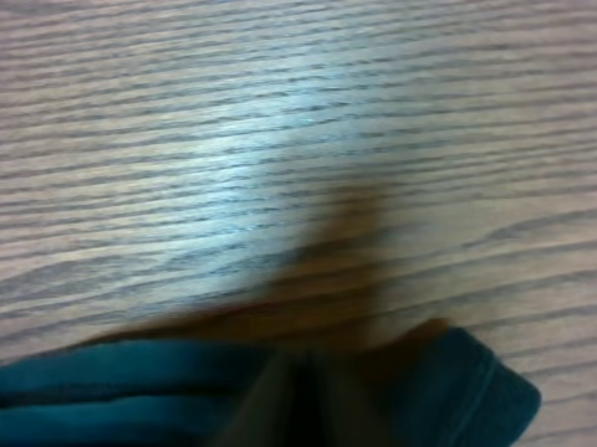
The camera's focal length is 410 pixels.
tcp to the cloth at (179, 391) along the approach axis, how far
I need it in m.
0.027 m
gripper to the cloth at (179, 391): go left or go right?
Left
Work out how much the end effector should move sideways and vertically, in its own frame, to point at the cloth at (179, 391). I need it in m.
Left: 0.042 m, down: 0.037 m
